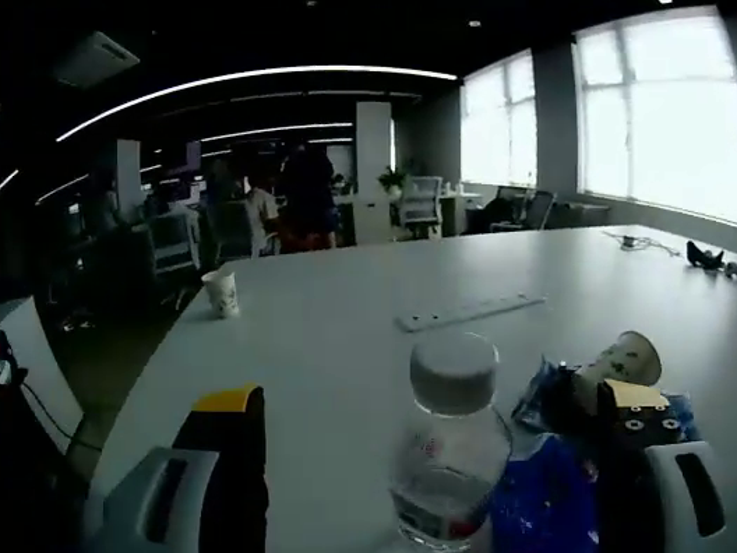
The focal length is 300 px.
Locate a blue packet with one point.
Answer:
(549, 506)

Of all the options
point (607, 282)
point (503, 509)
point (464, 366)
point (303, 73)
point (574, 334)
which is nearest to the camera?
point (464, 366)

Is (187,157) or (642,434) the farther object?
(187,157)

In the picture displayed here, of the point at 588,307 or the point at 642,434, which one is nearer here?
the point at 642,434

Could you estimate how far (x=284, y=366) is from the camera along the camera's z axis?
386mm

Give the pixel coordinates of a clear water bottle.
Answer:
(448, 457)

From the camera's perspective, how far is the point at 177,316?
229.8cm

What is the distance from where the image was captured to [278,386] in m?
0.34

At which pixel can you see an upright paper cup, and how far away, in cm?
[221, 292], 51.9 cm

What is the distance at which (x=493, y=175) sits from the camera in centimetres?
354.8

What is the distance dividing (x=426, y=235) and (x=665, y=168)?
2.64m

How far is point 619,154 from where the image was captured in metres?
1.70

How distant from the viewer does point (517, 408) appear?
0.25m

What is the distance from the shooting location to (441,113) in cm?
452.0

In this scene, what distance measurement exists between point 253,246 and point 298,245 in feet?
1.38

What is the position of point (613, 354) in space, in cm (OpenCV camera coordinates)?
(22.9, 8.0, 20.5)

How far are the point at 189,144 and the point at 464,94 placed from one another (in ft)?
13.04

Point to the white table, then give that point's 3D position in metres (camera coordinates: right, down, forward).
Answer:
(351, 366), at (-0.025, 0.119, 0.381)

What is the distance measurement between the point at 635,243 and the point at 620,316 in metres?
0.83

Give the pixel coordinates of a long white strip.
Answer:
(469, 312)

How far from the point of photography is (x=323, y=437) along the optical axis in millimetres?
265

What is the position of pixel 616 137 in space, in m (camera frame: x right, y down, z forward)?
(2.095, -1.219, 1.680)
